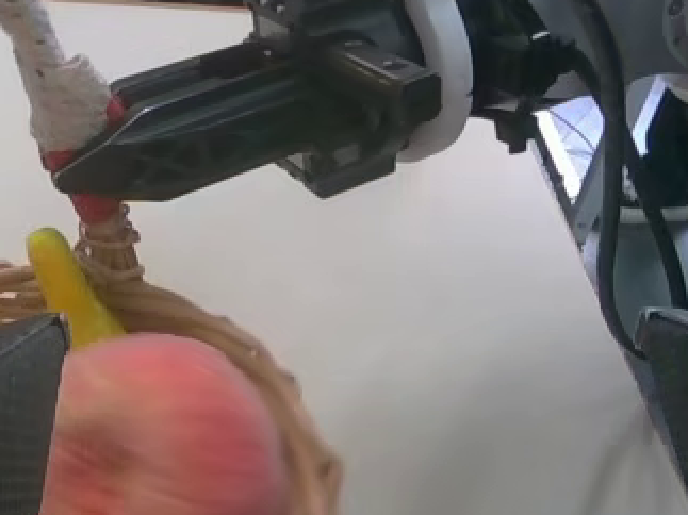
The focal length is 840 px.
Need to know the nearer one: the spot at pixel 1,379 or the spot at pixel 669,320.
spot at pixel 1,379
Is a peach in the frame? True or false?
true
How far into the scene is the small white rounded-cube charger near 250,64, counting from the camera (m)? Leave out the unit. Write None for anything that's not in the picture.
None
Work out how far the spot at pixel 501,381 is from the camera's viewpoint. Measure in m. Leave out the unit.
0.385
